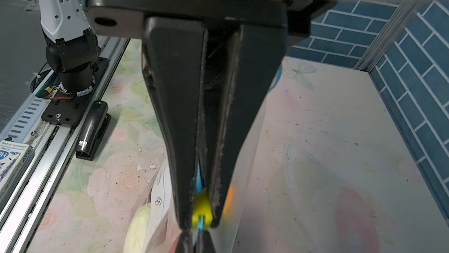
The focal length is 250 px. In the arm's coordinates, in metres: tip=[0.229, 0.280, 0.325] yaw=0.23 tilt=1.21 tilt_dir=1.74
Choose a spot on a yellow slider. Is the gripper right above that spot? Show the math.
Yellow slider: at (202, 207)
Spot straight below the gripper: below the picture
Gap right in the picture ≈ 0.006 m
Gap up in the picture ≈ 0.014 m
Picture right, in the arm's axes = (cos(yaw), sin(yaw)) = (cos(0.23), sin(0.23)) = (0.974, 0.228)
Picture up, in the arm's axes = (-sin(yaw), cos(yaw)) = (-0.228, 0.974)
Move = gap right · picture right + gap up · picture up = 0.006 · (0.974, 0.228) + 0.014 · (-0.228, 0.974) = (0.003, 0.015) m
New position = tip + move = (0.229, 0.280) + (0.003, 0.015) = (0.232, 0.295) m
Length of the move = √(0.003² + 0.015²) = 0.015 m
Lined up (within 0.02 m)? 0.015 < 0.02, so yes
